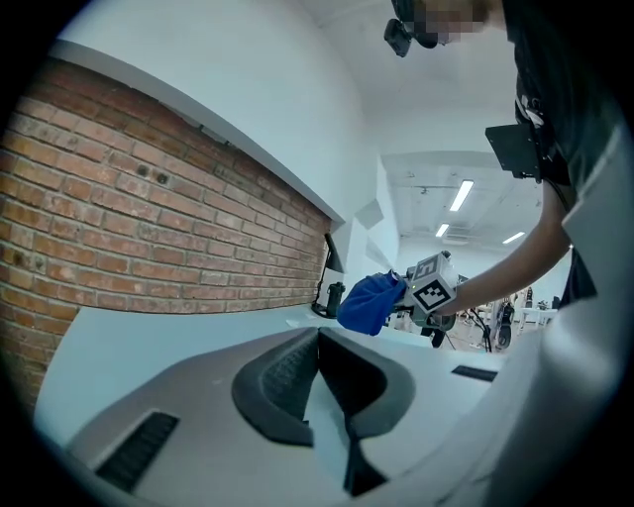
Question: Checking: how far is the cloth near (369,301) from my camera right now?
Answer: 297 millimeters

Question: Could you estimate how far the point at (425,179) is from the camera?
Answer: 2946 millimeters

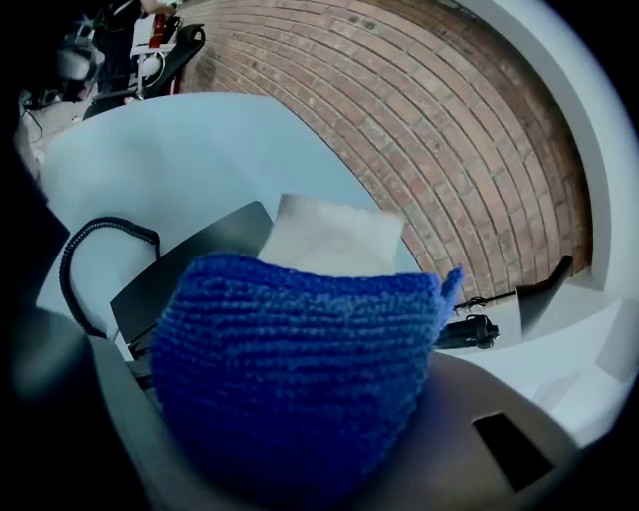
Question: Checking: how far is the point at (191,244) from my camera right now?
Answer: 104 millimeters

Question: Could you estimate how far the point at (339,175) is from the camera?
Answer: 441 millimeters

